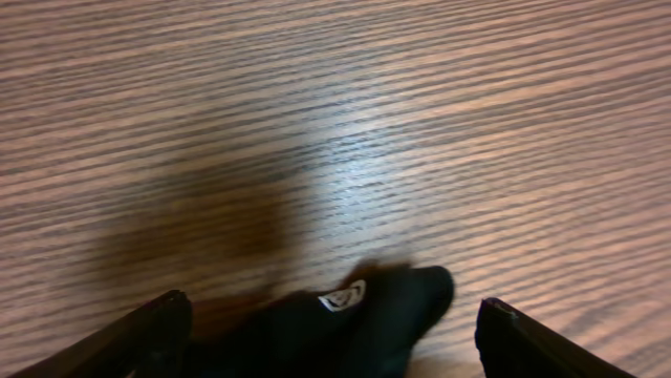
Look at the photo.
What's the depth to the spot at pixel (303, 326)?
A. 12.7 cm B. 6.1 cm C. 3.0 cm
A.
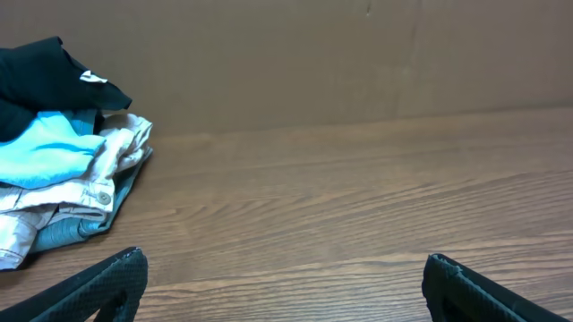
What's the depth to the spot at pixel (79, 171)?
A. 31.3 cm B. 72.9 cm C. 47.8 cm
A.
